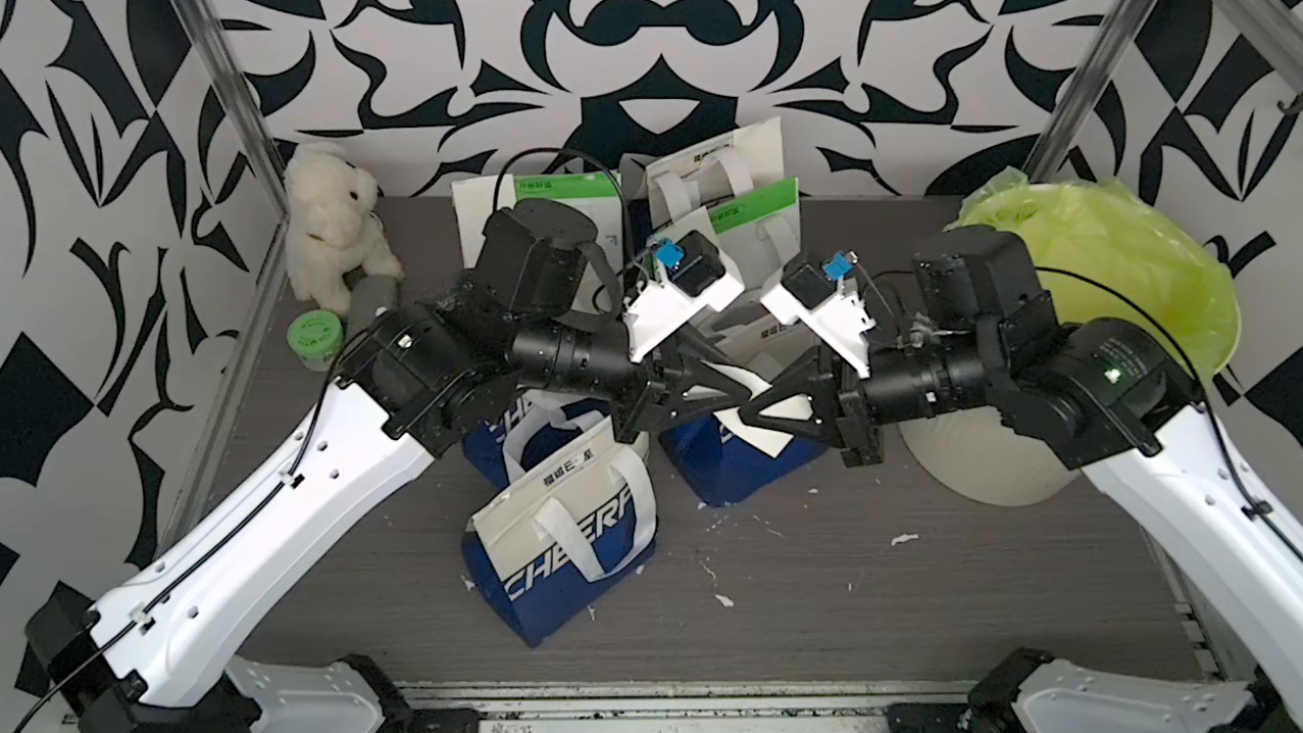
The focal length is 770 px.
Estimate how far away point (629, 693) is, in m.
0.80
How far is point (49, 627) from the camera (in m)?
0.40
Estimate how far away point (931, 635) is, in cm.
82.2
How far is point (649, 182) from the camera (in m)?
0.90
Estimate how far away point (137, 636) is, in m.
0.39
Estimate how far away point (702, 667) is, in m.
0.81
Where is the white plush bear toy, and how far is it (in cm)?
(335, 227), 97.9 cm
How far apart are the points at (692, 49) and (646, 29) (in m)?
0.07
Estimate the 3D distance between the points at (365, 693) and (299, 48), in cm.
82.7
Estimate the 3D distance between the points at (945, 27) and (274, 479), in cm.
101.3
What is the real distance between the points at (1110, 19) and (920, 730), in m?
0.91
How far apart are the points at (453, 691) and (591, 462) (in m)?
0.32
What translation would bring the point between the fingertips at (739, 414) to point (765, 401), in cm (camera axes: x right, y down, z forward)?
1.7, -1.4, -2.0
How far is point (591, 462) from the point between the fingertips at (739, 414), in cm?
16.5
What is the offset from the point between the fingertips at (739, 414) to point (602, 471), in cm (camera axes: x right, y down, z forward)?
-11.0, 7.1, 11.1
